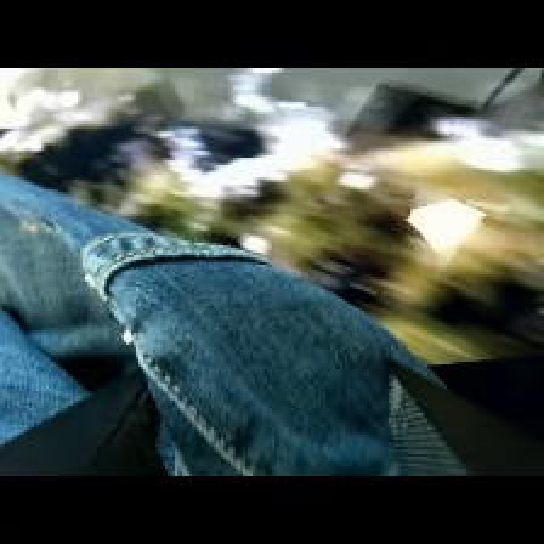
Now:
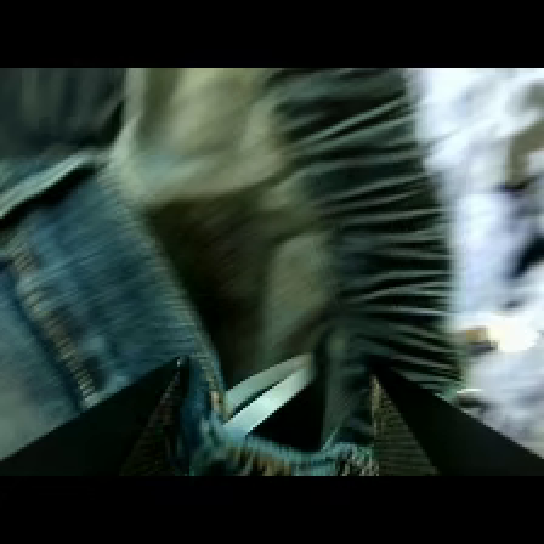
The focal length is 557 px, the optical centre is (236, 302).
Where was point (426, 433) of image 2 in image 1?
on the gripper
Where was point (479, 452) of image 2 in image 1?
on the gripper
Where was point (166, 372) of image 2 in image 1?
on the gripper
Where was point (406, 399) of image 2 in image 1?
on the gripper
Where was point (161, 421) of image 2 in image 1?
on the gripper
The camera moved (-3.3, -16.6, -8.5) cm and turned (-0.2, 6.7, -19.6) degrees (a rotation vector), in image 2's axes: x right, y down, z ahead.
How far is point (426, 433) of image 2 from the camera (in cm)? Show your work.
Match in image 1: it moves with the camera, so can't triangulate
Depth by eye ~ 13.1 cm
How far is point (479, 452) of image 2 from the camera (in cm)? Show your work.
Match in image 1: it moves with the camera, so can't triangulate
Depth by eye ~ 11.4 cm
